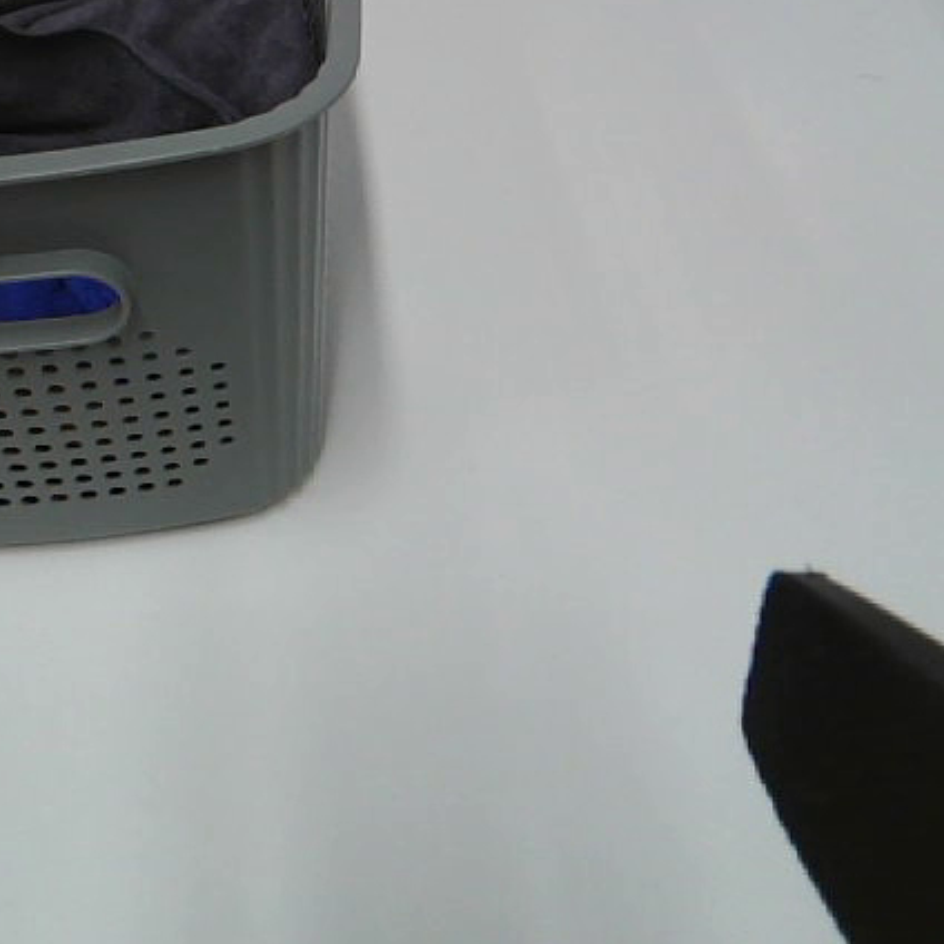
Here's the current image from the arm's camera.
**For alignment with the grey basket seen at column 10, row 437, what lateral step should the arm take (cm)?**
Approximately 9.7 cm left.

